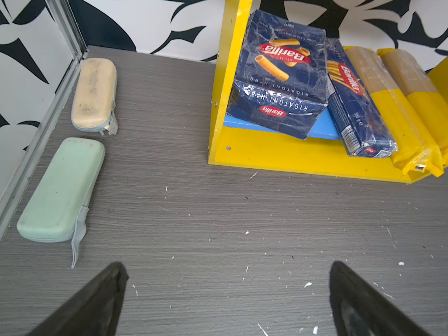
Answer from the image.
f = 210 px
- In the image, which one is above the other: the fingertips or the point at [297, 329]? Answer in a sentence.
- In the image, the fingertips are above the point at [297, 329].
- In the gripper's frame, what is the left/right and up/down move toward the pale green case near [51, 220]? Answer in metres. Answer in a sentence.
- The in-plane displacement from the gripper axis to the pale green case near [51, 220] amounts to 0.262 metres left and 0.140 metres down.
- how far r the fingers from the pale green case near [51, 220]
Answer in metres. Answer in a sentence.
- Measured at the fingertips, my distance to the pale green case is 0.352 metres.
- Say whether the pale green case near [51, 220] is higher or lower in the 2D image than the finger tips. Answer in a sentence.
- In the 2D image, the pale green case near [51, 220] appears higher than the finger tips.
